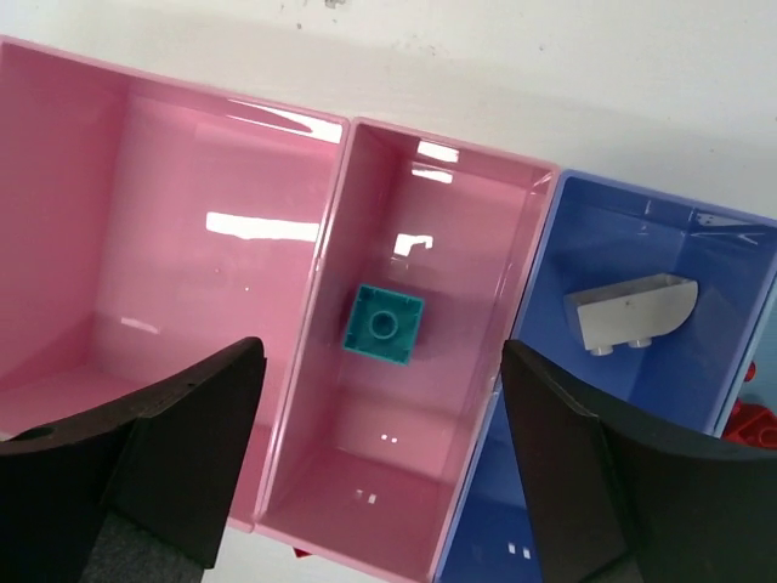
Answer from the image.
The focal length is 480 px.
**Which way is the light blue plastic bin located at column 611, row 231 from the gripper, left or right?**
right

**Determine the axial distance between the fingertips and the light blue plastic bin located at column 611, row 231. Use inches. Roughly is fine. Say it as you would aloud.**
three inches

